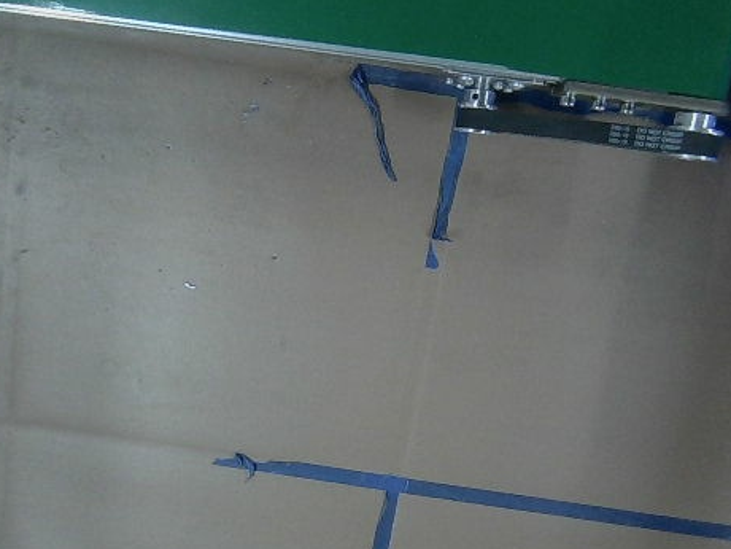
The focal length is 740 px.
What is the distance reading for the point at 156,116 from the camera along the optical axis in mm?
416

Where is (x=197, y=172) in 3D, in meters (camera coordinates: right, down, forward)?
(-0.096, -0.058, 0.422)

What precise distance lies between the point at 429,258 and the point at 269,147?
112 millimetres

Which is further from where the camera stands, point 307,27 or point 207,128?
point 207,128

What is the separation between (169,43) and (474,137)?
0.176 m

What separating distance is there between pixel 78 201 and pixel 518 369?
0.906 ft

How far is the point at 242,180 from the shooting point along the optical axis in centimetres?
42.3

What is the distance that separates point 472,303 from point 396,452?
0.103 metres

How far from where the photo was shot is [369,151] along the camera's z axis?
0.422 metres

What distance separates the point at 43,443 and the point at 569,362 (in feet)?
1.067

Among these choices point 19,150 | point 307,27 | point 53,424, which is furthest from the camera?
point 53,424

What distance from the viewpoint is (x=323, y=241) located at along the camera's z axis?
0.430m

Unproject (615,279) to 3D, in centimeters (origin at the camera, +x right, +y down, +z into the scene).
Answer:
(14.6, 0.3, 43.7)

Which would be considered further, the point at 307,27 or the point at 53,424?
the point at 53,424

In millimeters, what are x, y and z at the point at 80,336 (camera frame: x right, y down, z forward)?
(-171, 37, 436)

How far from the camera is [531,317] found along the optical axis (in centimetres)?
43.9

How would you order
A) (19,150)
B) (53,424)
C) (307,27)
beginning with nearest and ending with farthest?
(307,27), (19,150), (53,424)

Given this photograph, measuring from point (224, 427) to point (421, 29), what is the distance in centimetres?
25.5

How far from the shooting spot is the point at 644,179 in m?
0.428

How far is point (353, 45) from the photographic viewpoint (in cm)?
34.2

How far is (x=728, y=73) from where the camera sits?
0.348 metres

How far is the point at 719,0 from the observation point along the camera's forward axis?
1.132 feet

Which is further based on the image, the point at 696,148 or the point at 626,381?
the point at 626,381
